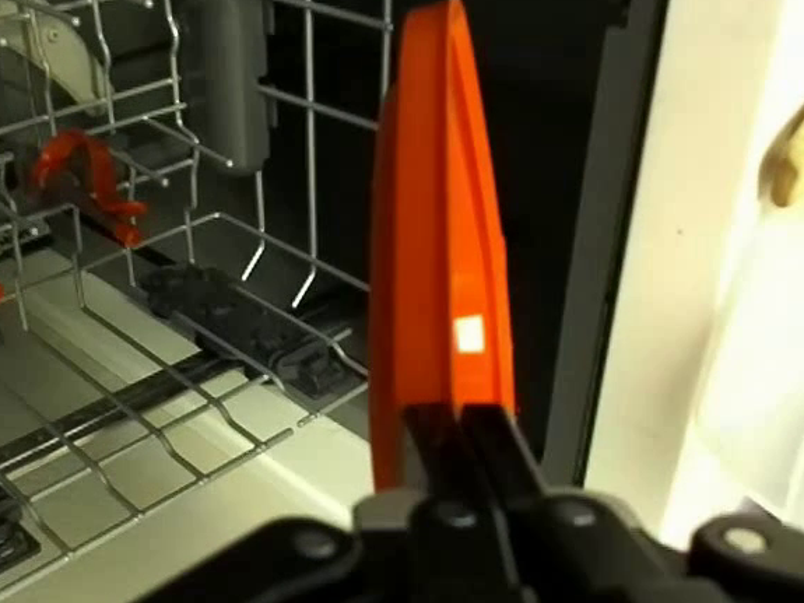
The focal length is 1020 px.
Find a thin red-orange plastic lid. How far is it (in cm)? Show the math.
Pixel: (443, 356)
Endpoints: (371, 244), (501, 235)
Size in pixels = √((501 - 371)² + (244 - 235)²) = 130 px
True size ≈ 2.4 cm
Distance = focal length × true size / size in pixels = 1020 × 2.4 / 130 = 18.8 cm
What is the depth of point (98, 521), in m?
0.529
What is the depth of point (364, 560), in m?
0.125
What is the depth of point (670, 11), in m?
0.332
